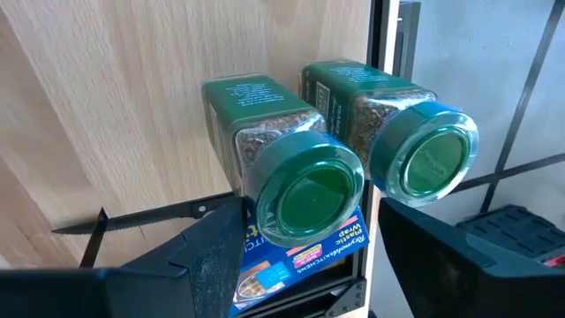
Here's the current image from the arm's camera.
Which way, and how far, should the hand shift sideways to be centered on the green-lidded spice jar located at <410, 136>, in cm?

That's 3.4 centimeters to the right.

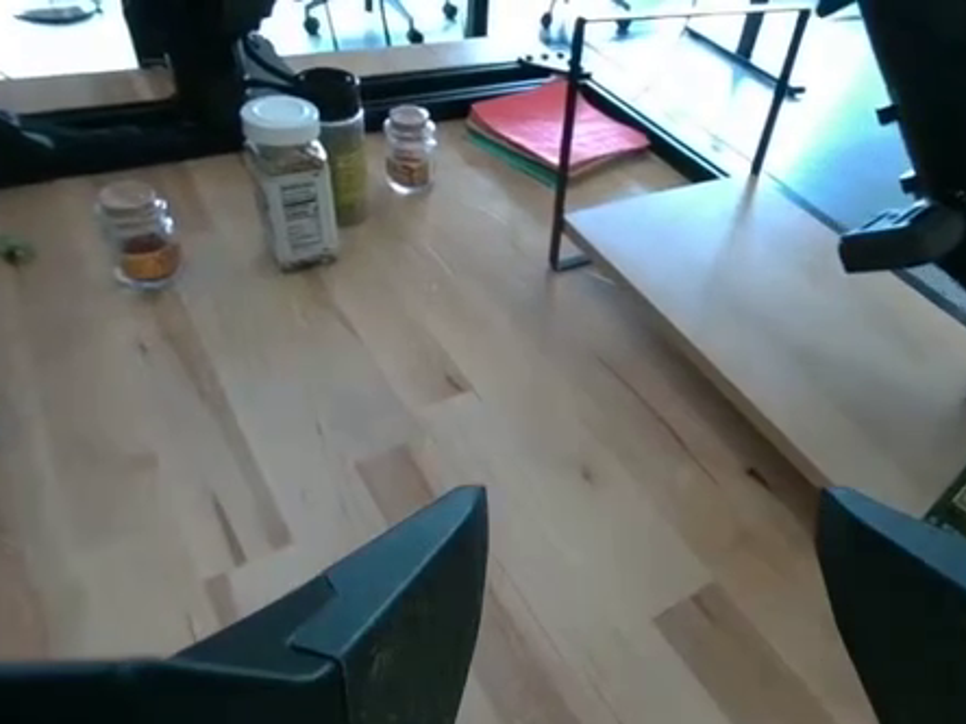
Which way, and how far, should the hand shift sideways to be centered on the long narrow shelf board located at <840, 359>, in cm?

That's 14.7 centimeters to the right.

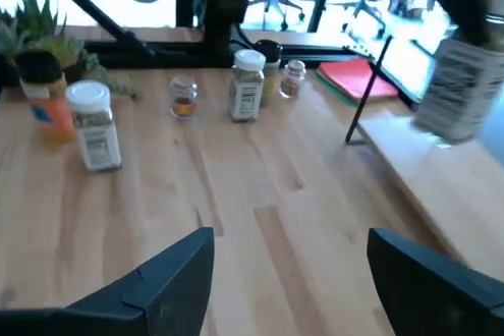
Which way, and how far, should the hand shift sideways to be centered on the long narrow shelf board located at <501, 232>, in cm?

That's 28.8 centimeters to the right.

